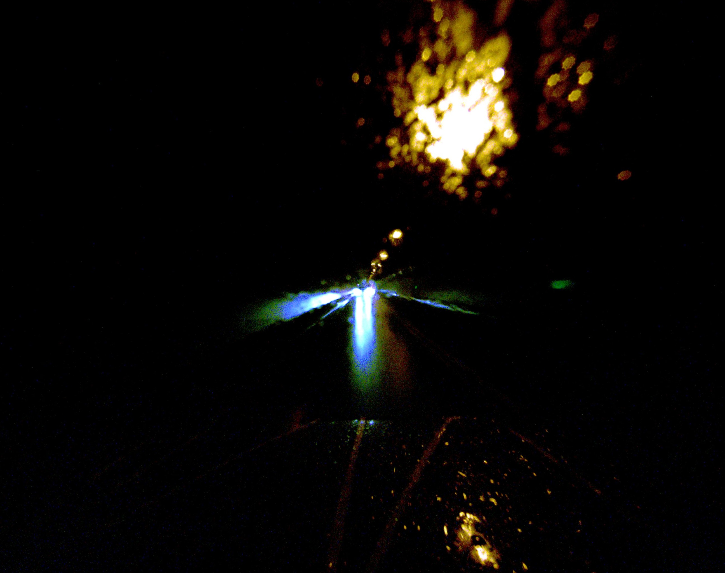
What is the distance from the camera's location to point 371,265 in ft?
127

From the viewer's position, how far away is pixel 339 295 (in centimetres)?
3330

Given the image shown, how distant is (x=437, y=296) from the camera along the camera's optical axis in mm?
24016

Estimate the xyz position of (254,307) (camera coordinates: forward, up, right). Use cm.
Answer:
(803, -57, -344)

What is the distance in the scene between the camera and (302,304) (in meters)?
14.0

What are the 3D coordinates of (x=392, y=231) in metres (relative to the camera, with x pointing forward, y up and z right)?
(15.23, 3.45, 1.70)

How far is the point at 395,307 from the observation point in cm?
2069

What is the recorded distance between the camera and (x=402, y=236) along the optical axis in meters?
16.7

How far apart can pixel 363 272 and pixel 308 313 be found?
52015mm

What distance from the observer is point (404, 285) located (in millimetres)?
45041

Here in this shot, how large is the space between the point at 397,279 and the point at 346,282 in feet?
39.4

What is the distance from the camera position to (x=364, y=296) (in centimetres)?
4001

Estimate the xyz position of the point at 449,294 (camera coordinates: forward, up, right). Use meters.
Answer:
(20.64, -0.45, 6.93)

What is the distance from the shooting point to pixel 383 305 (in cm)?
2317
